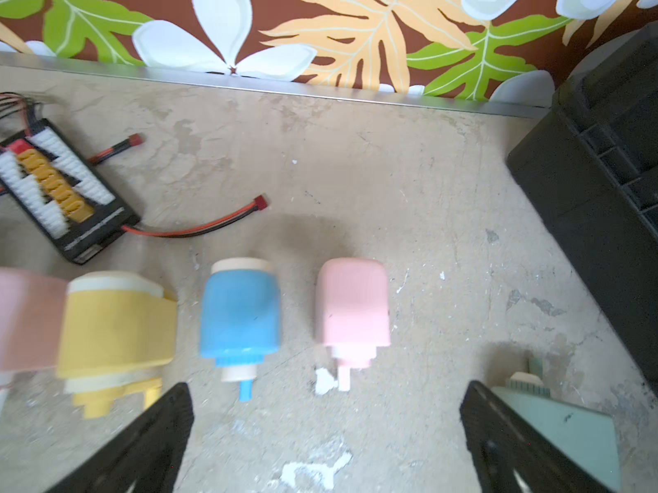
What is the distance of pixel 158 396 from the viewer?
0.733 feet

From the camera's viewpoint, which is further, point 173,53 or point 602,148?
point 173,53

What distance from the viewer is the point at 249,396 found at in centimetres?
23.6

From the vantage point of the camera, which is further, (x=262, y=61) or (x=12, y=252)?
(x=262, y=61)

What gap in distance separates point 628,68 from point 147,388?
465mm

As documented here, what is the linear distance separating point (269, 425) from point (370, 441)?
0.092m

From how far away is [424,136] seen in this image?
0.370 metres

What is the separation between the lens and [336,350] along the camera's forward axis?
20.6 cm

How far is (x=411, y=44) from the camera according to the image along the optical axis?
35.1 centimetres

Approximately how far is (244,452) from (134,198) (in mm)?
256

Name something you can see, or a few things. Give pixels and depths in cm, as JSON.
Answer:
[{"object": "pink sharpener", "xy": [353, 313], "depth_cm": 20.7}, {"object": "blue sharpener", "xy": [239, 317], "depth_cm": 19.0}]

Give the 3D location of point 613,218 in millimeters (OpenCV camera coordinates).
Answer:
(283, -26, 273)

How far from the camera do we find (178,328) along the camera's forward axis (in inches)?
10.24

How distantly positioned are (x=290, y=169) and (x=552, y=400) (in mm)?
324

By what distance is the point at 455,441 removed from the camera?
10.30 inches

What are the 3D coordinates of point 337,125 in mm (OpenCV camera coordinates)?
(10, -148, 358)

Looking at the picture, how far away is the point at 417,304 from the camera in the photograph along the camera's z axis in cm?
29.7

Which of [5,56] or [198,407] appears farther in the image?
[5,56]
